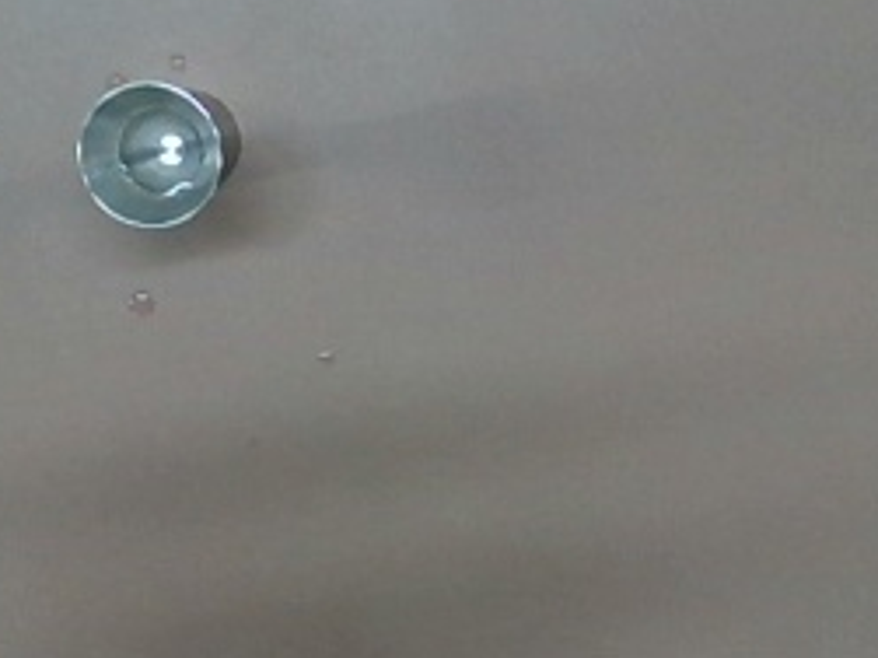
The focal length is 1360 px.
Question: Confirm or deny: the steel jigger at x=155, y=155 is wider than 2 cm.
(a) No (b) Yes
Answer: (b) Yes

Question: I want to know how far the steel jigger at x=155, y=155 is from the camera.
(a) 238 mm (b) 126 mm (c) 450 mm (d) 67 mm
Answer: (c) 450 mm

